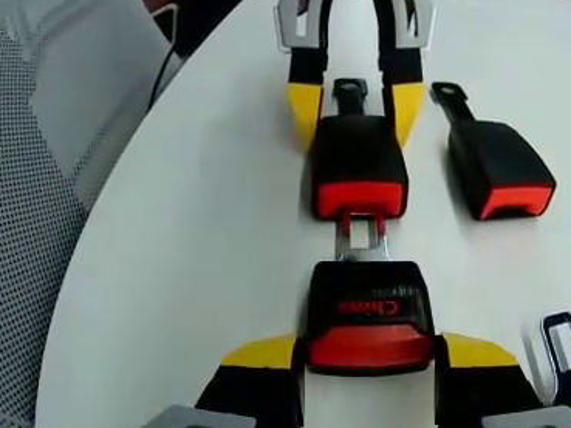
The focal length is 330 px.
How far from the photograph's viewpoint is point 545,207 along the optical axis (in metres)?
0.15

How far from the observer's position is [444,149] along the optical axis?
0.21 m

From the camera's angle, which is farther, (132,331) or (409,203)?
(409,203)

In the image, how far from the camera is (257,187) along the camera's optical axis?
0.670 ft

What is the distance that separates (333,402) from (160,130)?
0.24m

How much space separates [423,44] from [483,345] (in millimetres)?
173

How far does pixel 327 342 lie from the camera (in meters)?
0.11

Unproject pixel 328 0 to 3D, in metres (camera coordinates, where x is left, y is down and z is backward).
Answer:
(-0.020, -0.129, -0.167)

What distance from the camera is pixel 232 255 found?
0.570ft

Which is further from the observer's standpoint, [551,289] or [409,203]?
[409,203]

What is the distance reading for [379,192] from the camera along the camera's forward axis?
0.16 metres

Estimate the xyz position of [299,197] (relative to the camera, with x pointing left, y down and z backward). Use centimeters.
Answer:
(-0.8, -1.0, -19.5)

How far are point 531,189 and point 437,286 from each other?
0.08m

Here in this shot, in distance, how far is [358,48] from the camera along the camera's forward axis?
0.33m

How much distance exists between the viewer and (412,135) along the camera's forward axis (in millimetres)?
221

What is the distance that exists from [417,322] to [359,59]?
0.29 meters

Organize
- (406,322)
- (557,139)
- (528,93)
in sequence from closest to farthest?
(406,322) < (557,139) < (528,93)

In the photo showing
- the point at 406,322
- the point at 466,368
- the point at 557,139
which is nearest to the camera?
the point at 466,368

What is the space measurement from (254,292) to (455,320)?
0.10 meters

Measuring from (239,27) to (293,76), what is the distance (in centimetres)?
32.1

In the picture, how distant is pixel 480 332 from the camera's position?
0.12 m

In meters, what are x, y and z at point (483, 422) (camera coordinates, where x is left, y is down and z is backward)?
(-0.041, 0.048, -0.052)

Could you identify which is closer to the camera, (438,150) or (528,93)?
(438,150)
